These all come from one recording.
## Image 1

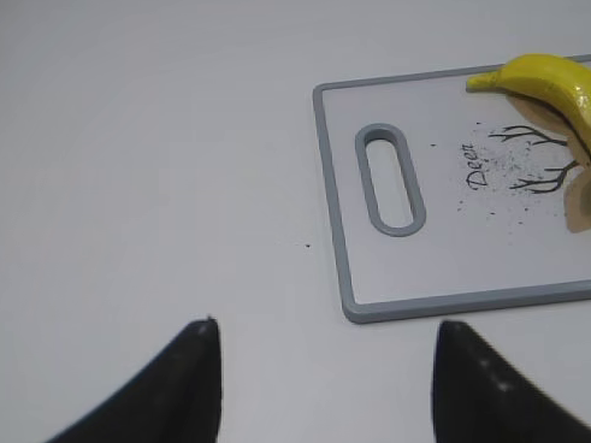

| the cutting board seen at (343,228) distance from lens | 0.419 m |
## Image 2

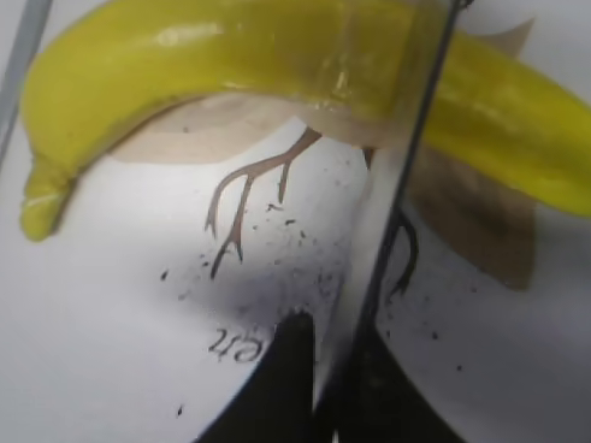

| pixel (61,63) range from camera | 0.161 m |
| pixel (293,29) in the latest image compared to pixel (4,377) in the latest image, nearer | pixel (293,29) in the latest image |
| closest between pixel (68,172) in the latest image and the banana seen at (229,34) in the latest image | the banana seen at (229,34) in the latest image |
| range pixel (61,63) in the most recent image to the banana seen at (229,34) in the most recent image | 0.046 m |
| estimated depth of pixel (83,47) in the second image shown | 0.160 m |
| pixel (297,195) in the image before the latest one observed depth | 0.446 m |
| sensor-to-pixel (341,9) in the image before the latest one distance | 0.591 m |
